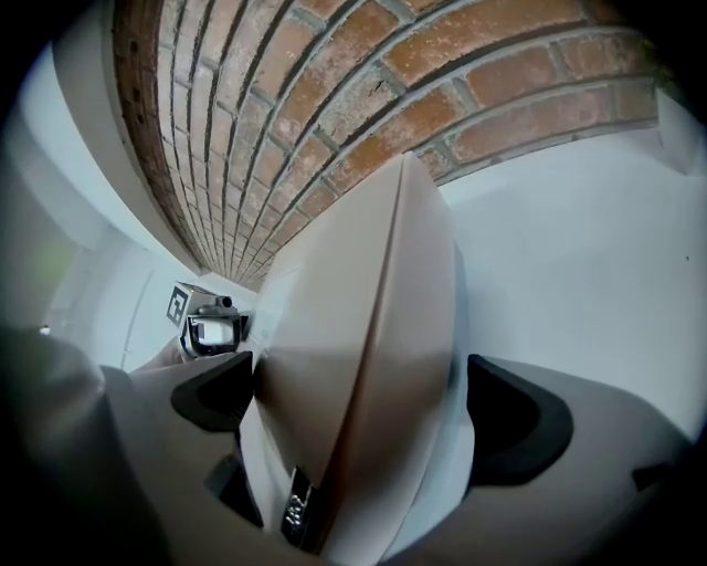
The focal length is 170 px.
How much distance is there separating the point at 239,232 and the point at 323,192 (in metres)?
0.461

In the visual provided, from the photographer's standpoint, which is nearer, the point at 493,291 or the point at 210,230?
the point at 493,291

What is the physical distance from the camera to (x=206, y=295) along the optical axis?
20.3 cm

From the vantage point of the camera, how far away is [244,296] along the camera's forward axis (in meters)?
2.140

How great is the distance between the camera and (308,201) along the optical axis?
1.087 feet

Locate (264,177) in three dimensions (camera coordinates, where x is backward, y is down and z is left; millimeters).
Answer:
(-289, -204, 183)

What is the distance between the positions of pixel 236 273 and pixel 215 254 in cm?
42.0

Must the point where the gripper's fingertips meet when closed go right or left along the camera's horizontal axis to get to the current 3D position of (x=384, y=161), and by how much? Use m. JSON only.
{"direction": "right", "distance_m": 0.052}

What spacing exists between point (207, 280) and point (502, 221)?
278.4cm

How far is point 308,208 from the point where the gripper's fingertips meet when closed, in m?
0.334

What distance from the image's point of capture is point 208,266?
165.3cm

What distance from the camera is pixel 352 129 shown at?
7.04 inches

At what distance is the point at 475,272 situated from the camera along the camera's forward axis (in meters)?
0.155

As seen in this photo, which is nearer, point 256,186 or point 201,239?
point 256,186

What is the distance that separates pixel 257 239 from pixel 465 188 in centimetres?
64.0

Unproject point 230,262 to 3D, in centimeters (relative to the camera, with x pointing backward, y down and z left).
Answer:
(-105.5, -10.7, 90.0)

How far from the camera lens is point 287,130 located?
7.60 inches

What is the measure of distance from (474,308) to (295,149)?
12.94 inches

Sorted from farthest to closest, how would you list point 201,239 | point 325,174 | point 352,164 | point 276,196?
1. point 201,239
2. point 276,196
3. point 325,174
4. point 352,164

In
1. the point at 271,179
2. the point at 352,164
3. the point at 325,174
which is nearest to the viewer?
the point at 352,164

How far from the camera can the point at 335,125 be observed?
177 mm

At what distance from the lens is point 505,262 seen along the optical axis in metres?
0.132

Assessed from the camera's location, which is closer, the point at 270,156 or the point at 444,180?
the point at 444,180

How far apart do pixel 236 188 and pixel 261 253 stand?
399 mm

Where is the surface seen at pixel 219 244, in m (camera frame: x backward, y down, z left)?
(-0.763, -0.177, 0.736)

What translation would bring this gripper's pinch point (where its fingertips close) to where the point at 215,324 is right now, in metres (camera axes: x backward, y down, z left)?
(-0.040, -0.002, 0.142)
